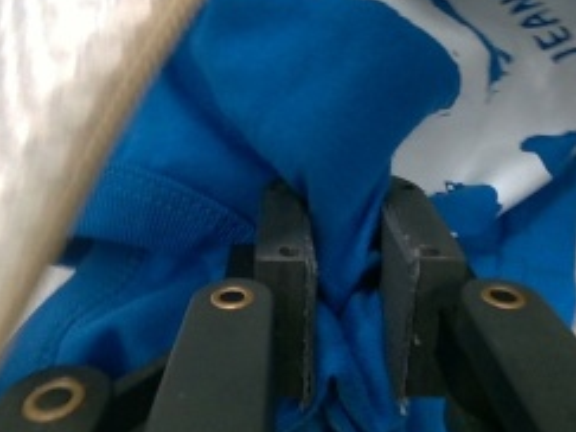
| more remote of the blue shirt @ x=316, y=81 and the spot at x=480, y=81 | The spot at x=480, y=81. |
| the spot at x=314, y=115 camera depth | 94 mm. |
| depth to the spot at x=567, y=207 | 131 mm. |
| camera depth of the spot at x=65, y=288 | 112 mm. |
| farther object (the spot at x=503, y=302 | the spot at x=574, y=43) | The spot at x=574, y=43. |
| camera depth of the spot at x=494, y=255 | 119 mm. |
